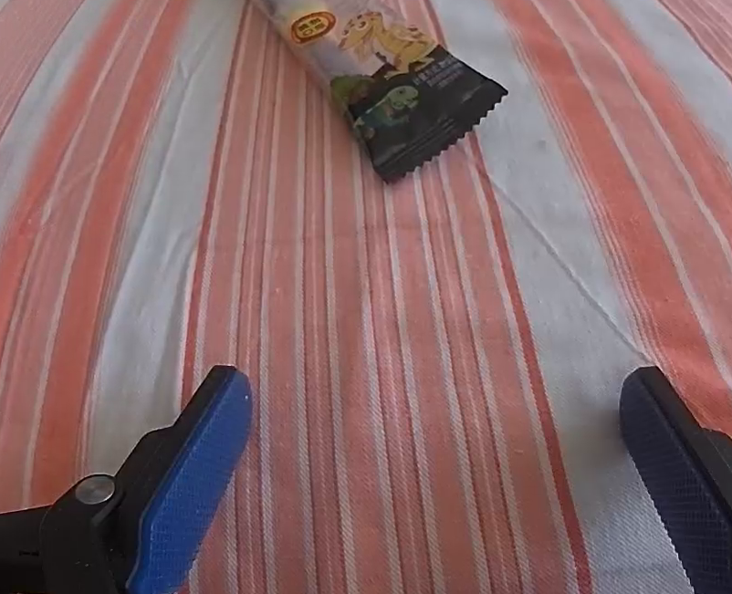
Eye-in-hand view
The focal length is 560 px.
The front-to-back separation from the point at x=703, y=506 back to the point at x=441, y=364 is 5.6 centimeters.
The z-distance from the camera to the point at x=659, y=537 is 9.7 centimeters.
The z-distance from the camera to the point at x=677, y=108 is 16.3 centimeters.
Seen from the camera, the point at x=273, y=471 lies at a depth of 11.7 centimeters.
